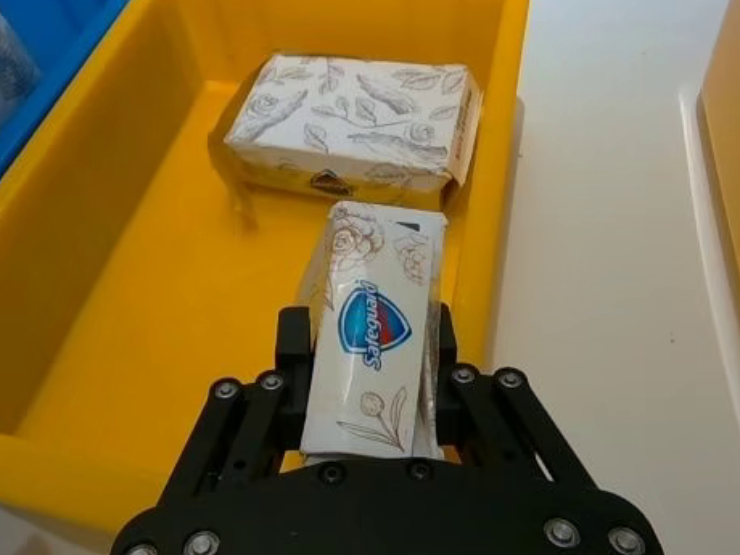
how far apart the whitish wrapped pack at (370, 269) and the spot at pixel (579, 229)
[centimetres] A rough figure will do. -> 16 cm
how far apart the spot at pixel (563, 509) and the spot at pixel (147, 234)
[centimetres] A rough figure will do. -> 23 cm
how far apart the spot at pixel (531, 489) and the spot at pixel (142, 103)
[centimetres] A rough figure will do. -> 25 cm
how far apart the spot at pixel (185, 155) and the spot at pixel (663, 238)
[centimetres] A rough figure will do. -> 23 cm
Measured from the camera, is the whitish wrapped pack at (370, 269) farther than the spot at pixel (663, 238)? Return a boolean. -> false
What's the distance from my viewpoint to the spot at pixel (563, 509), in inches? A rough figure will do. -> 4 in
